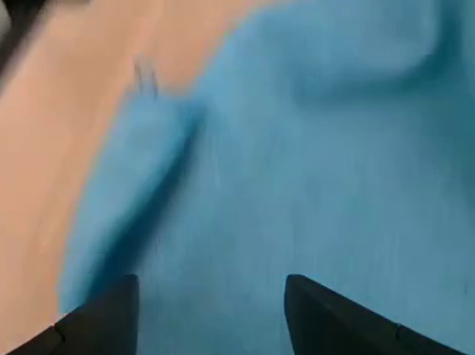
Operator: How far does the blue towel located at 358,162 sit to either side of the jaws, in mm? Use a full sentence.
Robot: To be in line with the blue towel located at 358,162, the fingertips should slide 57 mm right.
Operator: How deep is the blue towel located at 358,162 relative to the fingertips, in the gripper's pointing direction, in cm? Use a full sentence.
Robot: Only counting the approach direction, the blue towel located at 358,162 is forward of the fingertip plane by 5.5 cm.
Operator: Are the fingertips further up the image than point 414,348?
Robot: Yes.
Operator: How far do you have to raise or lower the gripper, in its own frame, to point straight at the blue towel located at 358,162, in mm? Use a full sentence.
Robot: The up/down move of the end effector in its own frame that lines it up with the blue towel located at 358,162 is 23 mm up.
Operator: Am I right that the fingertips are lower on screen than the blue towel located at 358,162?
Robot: Yes.
